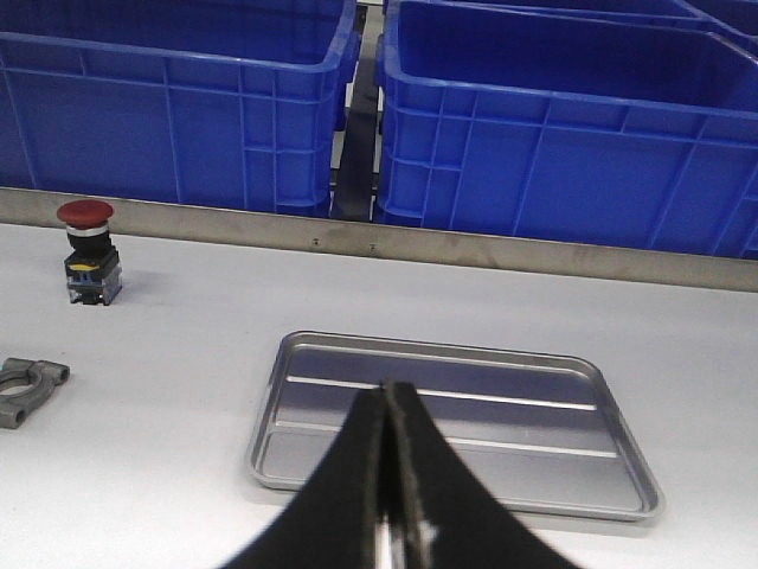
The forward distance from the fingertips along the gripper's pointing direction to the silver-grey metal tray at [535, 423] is 9 inches.
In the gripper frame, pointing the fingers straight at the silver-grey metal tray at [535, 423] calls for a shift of 4 inches to the right and 6 inches down.
